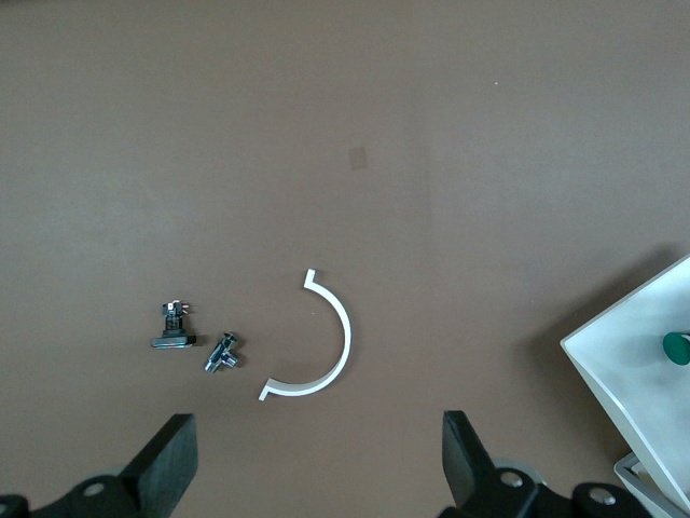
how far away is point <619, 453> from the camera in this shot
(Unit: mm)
Estimated at 593 mm.

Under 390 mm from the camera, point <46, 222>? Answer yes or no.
No

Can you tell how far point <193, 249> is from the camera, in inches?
23.5 in from the camera.

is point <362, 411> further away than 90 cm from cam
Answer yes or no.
No

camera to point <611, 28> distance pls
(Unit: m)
Point <611, 28> sits about 0.569 m away.

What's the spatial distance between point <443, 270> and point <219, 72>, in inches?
Just about 16.6 in.

